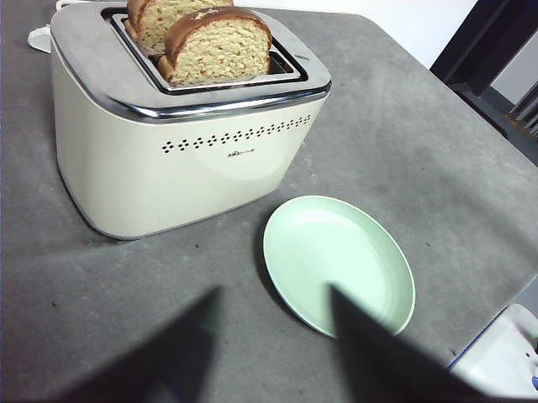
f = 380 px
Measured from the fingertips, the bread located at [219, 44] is 10 in away.
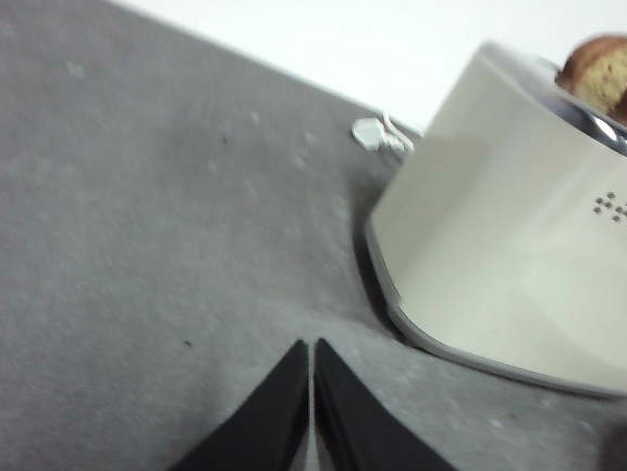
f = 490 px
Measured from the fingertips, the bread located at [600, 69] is 12 in away.
